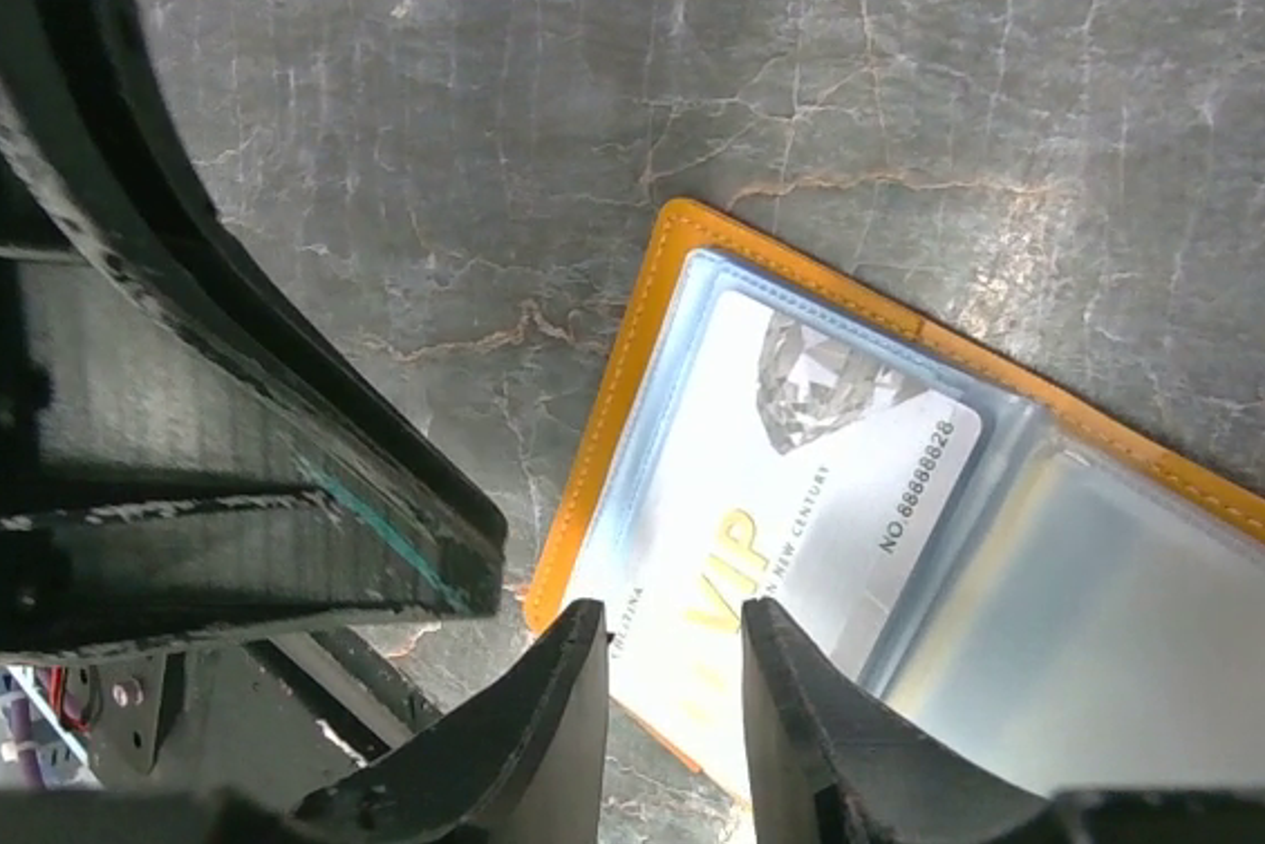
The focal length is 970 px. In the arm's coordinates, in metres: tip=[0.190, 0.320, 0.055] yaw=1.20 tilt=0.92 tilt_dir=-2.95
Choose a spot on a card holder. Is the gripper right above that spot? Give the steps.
Card holder: at (1111, 625)
Going straight down, the gripper lands at: (785, 577)
Offset right in the image: about 0.055 m
Offset up in the image: about -0.002 m
Image right, in the arm's axes = (cos(yaw), sin(yaw)) = (cos(1.20), sin(1.20)) = (0.362, 0.932)
Image up, in the arm's axes = (-sin(yaw), cos(yaw)) = (-0.932, 0.362)
Move = offset right * image right + offset up * image up = 0.055 * (0.362, 0.932) + (-0.002) * (-0.932, 0.362) = (0.022, 0.051) m
Goal = tip + move = (0.190, 0.320) + (0.022, 0.051) = (0.212, 0.371) m
Distance to move = sqrt(0.022^2 + 0.051^2) = 0.056 m
Lined up (within 0.02 m)? 0.056 >= 0.02, so no
